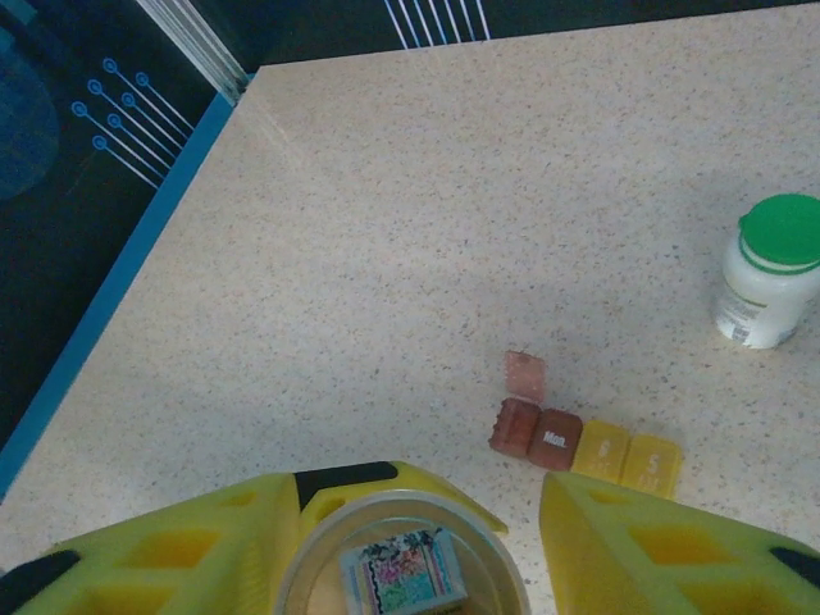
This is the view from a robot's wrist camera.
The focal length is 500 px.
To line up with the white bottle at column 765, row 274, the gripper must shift right.
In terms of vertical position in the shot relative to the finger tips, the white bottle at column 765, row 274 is further up.
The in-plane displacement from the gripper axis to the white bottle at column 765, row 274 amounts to 7 inches right and 1 inch down.
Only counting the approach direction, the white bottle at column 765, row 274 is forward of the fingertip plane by 7 inches.
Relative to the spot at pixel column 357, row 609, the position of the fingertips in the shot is higher.
